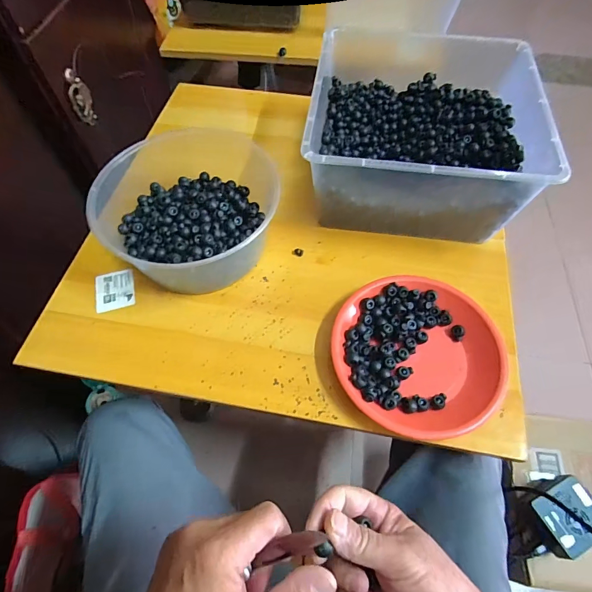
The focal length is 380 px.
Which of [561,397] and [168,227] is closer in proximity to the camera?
[168,227]

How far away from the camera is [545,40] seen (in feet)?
6.487

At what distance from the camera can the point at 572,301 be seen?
101.4 cm

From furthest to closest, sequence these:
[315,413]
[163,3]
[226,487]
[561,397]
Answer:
[163,3] → [561,397] → [226,487] → [315,413]

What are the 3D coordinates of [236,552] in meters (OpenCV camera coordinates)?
(-0.039, 0.166, 0.246)

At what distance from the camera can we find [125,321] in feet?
1.595

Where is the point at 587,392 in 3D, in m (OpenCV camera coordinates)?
(0.706, 0.233, 0.917)

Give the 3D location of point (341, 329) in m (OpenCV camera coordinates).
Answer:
(0.055, 0.040, 0.453)

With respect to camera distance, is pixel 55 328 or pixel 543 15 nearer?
pixel 55 328

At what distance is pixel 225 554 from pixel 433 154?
21.37 inches

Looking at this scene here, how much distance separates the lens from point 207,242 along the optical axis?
1.601 ft

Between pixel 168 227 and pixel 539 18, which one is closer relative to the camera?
pixel 168 227

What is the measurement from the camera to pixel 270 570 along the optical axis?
28.2 centimetres

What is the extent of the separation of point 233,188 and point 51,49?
320mm

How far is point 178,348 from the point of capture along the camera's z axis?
0.467 meters

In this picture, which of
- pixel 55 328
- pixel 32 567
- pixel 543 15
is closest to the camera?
pixel 55 328

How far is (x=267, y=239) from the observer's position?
1.770 feet

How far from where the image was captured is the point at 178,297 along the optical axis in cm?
50.2

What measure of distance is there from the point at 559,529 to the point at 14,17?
3.095ft

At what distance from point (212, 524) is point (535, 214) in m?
1.267

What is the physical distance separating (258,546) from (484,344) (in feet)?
1.090

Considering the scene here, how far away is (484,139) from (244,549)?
22.04 inches

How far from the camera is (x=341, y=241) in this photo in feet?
1.774
